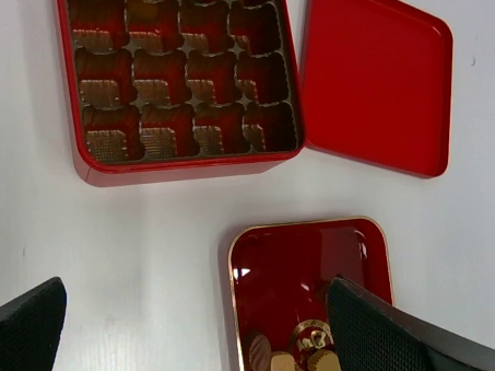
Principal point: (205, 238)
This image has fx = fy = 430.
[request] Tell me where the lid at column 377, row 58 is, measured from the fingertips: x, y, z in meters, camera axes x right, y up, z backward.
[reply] [0.187, 0.210, -0.304]
